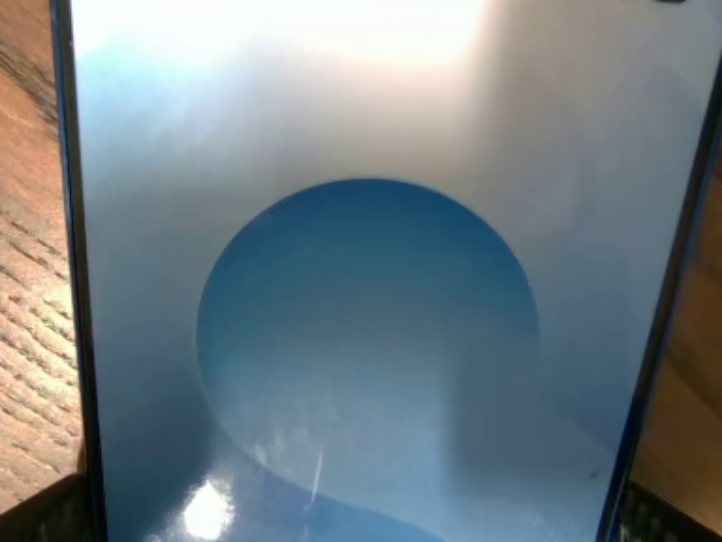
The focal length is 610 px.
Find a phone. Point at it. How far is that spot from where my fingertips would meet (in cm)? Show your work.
Where the fingertips would meet: at (346, 511), depth ≈ 9.5 cm
Phone: at (388, 140), depth ≈ 7.2 cm
Ahead = object depth − fingertip depth = 7.2 − 9.5 = -2.3 cm
Right of the fingertips ≈ 0.5 cm
Down from the fingertips ≈ -5.2 cm
Straight-line distance = √(ahead² + right² + down²) = √((-2.3)² + 0.5² + (-5.2)²) = 5.7 cm
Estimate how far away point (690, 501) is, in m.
0.098
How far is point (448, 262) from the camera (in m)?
0.077
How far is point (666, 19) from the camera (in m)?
0.068
